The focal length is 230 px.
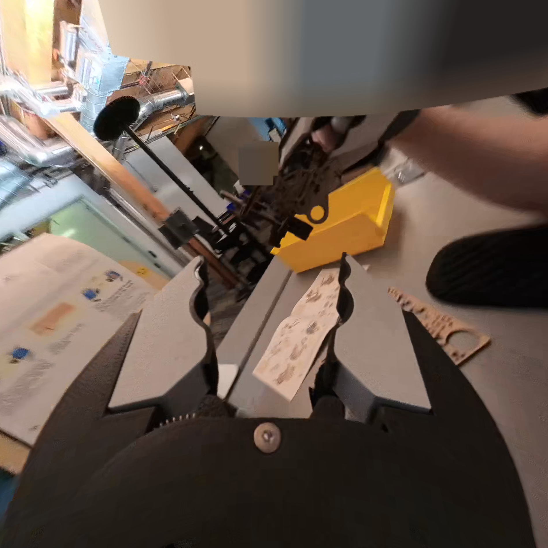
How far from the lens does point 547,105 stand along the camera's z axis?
59.5 cm

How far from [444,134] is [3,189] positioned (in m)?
4.07

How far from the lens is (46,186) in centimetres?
332.6

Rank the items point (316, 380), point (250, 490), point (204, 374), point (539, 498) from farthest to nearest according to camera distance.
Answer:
point (316, 380) → point (539, 498) → point (204, 374) → point (250, 490)

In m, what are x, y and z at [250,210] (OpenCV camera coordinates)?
(-0.016, -0.044, 0.164)

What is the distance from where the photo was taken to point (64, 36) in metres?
2.06

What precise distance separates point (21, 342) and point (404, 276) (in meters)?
0.63

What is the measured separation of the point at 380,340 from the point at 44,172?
4401 millimetres

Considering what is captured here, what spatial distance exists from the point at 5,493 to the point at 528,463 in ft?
18.81

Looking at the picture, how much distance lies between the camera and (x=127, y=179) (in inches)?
109.96

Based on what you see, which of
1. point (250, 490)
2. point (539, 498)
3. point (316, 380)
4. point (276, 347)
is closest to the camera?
point (250, 490)

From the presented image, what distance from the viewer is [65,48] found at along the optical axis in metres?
2.13

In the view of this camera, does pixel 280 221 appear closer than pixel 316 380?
Yes

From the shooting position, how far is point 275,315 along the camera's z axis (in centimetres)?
59.9

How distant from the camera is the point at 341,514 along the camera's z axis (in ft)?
0.13

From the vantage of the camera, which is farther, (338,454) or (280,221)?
(280,221)

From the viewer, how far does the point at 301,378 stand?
38.9 centimetres

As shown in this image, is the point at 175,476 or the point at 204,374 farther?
the point at 204,374

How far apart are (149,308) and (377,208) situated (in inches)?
26.24

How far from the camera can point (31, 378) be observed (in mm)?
354

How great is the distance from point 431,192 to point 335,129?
1.497 ft

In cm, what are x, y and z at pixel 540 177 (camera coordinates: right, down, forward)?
(31.1, -11.2, 27.1)

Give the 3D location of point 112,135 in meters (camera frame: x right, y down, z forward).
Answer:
(-1.252, -1.070, 1.817)
